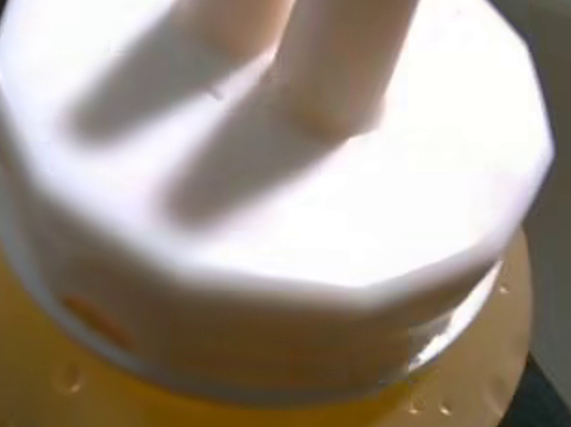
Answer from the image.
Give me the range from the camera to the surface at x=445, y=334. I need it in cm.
5.9 cm

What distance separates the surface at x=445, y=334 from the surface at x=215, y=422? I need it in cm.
1.8 cm

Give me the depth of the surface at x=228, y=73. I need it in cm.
5.9 cm

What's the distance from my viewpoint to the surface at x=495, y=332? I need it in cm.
6.5 cm

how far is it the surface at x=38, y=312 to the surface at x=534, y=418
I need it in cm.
4.3 cm

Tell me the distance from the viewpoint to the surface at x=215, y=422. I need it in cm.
5.6 cm

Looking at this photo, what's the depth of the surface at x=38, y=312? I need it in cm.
5.5 cm

